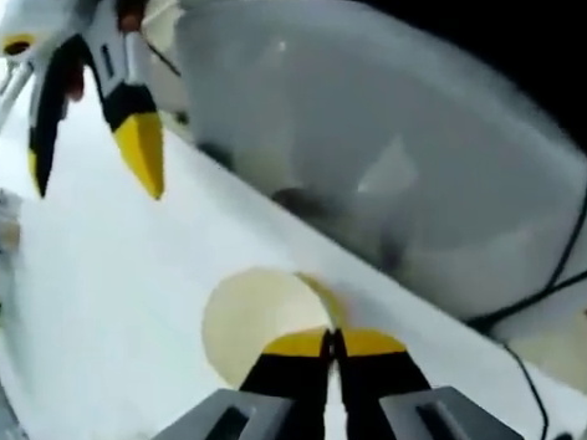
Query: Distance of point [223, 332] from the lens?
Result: around 120 millimetres
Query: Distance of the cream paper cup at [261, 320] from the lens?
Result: around 119 millimetres
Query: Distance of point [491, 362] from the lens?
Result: around 184 millimetres
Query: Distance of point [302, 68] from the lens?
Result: around 168 millimetres
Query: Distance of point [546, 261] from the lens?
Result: around 124 millimetres
